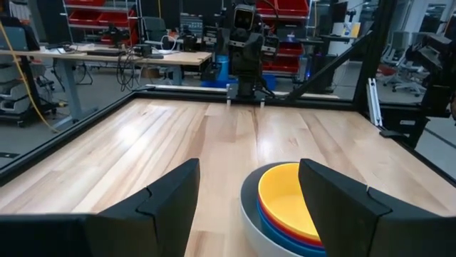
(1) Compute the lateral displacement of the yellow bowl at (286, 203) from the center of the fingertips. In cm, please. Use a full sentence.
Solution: Measured sideways from the fingers, the position of the yellow bowl at (286, 203) is 5.8 cm to the right.
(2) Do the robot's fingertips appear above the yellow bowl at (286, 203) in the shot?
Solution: Yes.
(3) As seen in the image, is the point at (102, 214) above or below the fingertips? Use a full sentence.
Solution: The point at (102, 214) appears below the fingertips in the image.
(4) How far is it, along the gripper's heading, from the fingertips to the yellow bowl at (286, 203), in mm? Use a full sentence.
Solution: In the pointing direction, the distance still to close between the jaws and the yellow bowl at (286, 203) is 140 mm.
